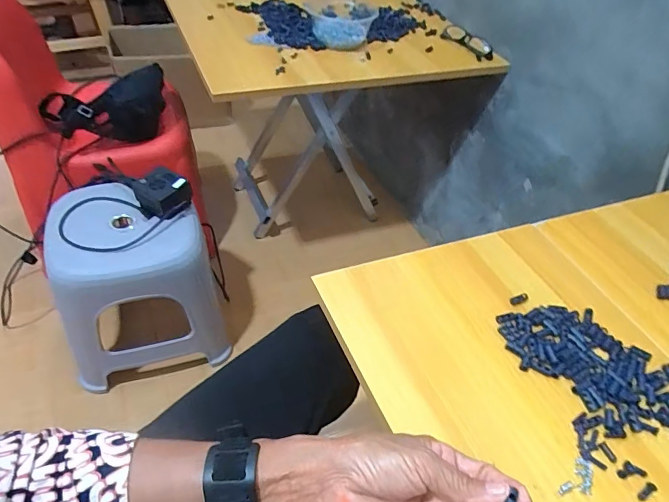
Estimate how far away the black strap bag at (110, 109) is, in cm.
92.1
